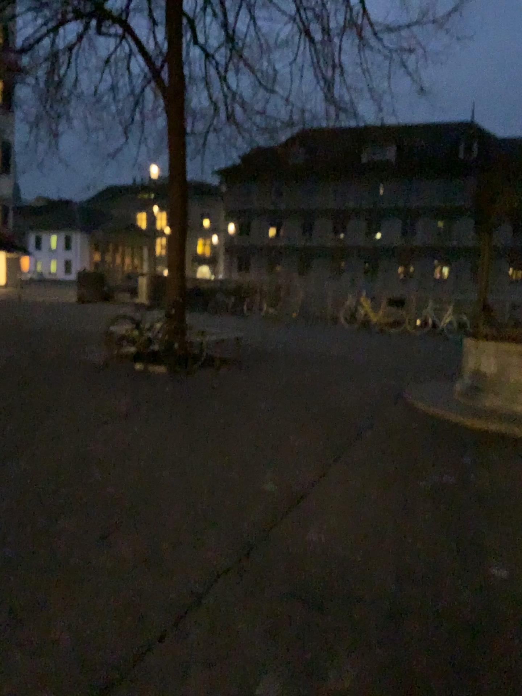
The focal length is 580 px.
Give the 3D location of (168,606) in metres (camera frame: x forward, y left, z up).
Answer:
(2.31, 0.36, -1.05)

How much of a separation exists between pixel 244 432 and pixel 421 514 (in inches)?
73.2

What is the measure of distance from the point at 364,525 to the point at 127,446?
190 cm

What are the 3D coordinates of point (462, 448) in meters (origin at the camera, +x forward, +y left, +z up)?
(4.96, -1.72, -0.92)

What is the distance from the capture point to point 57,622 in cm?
216

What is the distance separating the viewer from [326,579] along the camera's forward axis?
2.60 metres

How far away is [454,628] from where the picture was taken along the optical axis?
7.56ft

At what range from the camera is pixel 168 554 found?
8.94 ft

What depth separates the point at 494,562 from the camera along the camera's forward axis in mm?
2895

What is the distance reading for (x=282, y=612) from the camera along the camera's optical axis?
2.33 m

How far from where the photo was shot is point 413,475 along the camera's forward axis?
163 inches

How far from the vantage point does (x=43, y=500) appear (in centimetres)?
322

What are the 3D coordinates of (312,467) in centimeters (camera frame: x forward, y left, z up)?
(420, -38, -91)

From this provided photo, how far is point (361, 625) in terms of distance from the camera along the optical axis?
2.26m

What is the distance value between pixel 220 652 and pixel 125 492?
1541 millimetres

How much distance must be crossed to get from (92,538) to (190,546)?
0.47 meters
